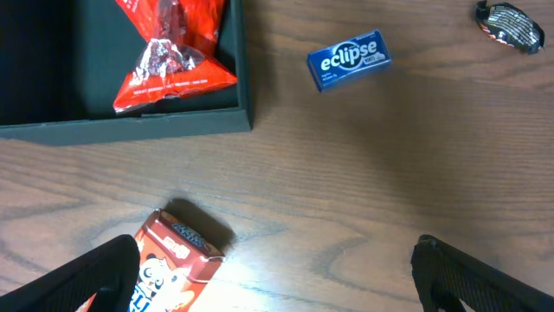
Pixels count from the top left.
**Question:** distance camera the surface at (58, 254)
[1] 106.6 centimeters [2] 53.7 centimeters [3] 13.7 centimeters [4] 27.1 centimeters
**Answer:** [4]

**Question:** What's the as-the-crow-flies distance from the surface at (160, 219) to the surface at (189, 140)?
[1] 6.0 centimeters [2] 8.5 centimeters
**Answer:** [2]

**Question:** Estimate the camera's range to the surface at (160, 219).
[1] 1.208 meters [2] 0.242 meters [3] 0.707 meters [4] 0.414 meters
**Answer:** [2]

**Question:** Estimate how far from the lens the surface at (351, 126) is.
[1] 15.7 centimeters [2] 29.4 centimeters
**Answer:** [2]

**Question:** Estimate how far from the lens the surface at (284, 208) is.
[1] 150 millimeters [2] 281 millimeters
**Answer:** [2]

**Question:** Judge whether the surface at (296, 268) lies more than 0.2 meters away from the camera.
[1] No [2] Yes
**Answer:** [2]

